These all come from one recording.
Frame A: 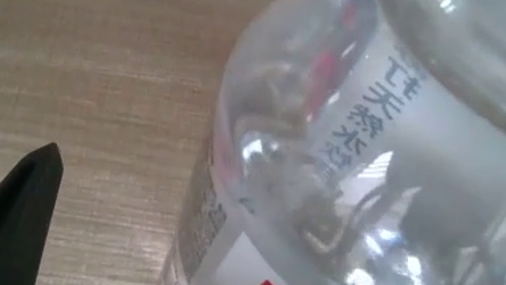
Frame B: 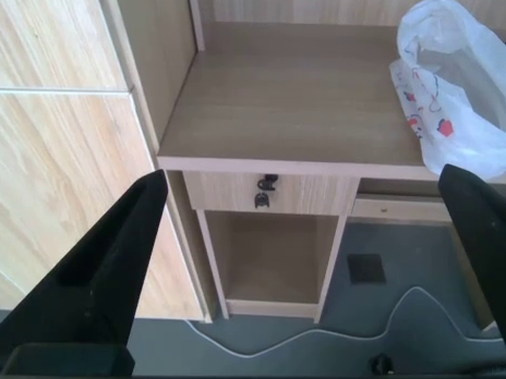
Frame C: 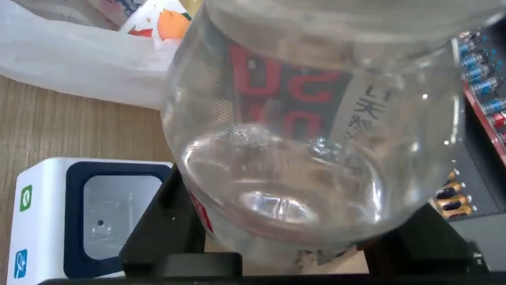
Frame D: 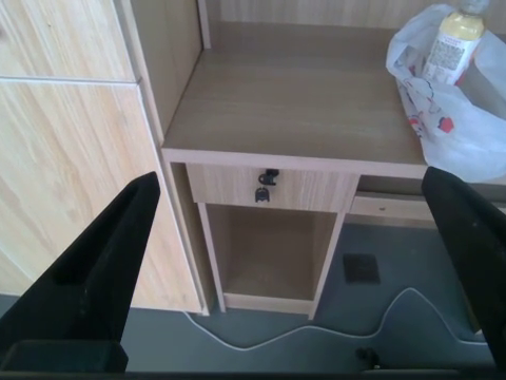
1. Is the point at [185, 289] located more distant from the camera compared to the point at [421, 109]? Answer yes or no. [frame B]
Yes
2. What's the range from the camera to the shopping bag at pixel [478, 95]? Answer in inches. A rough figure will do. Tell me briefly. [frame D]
Roughly 21 inches.
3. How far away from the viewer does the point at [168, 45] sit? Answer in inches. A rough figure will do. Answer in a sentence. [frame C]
The point at [168, 45] sits about 11 inches away.
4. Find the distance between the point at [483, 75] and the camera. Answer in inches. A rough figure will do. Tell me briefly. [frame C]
Looks like 54 inches.
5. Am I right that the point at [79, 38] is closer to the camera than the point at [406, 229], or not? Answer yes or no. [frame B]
Yes
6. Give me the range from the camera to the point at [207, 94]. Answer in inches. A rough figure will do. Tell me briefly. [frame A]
Around 10 inches.
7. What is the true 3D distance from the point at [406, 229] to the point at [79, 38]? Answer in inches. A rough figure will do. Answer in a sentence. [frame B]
My estimate is 42 inches.
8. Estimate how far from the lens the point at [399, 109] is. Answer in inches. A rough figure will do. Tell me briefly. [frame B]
Roughly 23 inches.
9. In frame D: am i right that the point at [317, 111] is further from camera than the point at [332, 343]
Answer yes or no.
No
